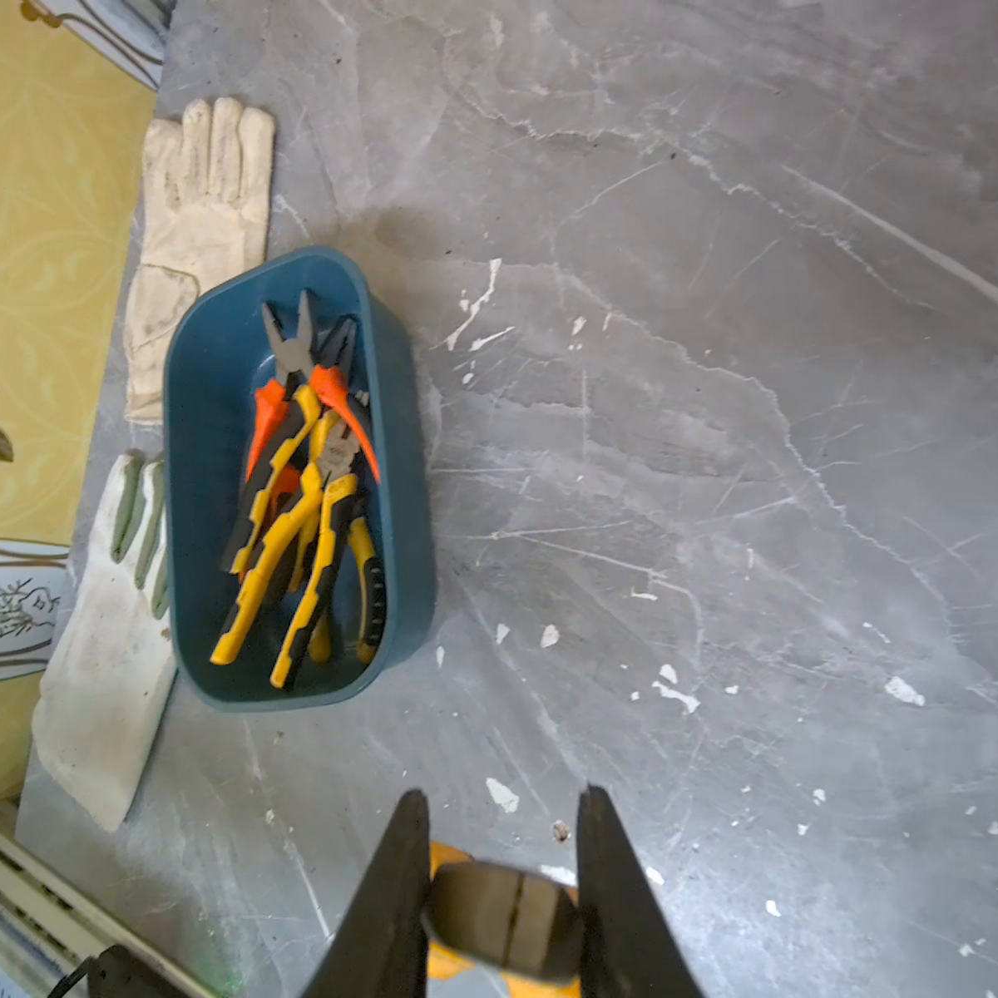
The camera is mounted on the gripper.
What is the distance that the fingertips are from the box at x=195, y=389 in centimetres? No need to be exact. 37 centimeters
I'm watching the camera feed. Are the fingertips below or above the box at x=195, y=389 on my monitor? below
